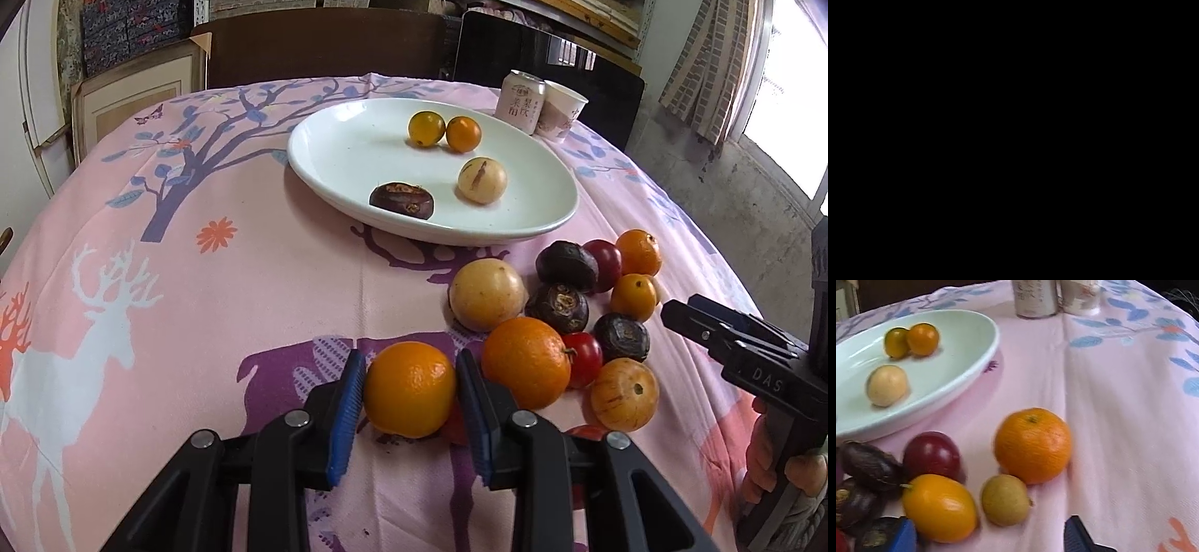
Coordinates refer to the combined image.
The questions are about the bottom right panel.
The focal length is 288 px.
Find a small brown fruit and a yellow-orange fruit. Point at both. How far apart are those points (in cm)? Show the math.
Small brown fruit: pixel (1006, 501), depth ≈ 14.7 cm
Yellow-orange fruit: pixel (940, 508), depth ≈ 13.8 cm
Difference across the image ≈ 3.3 cm
Depth difference = 14.7 - 13.8 = 0.9 cm
Straight-line distance = √(difference across the image² + depth difference²) = √(3.3² + 0.9²) = 3.4 cm
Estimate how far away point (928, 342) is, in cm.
30.0
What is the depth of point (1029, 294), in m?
0.344
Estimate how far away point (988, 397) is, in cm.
24.8
